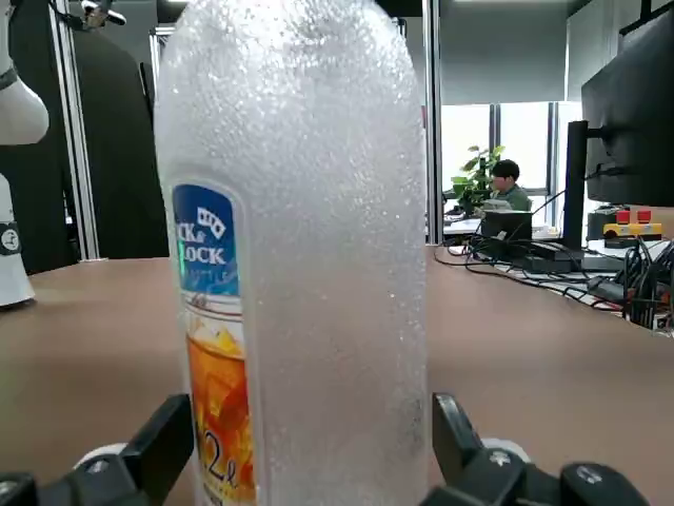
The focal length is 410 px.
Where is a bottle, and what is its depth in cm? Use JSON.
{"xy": [326, 264], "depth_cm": 11.5}
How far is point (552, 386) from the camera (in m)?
0.359
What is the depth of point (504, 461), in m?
0.096
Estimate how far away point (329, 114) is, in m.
0.108
